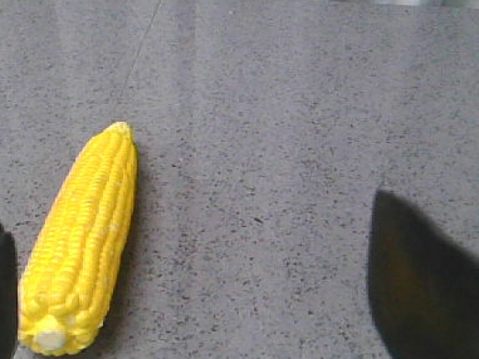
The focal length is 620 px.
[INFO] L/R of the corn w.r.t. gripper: left
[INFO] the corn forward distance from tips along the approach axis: 0.15 m
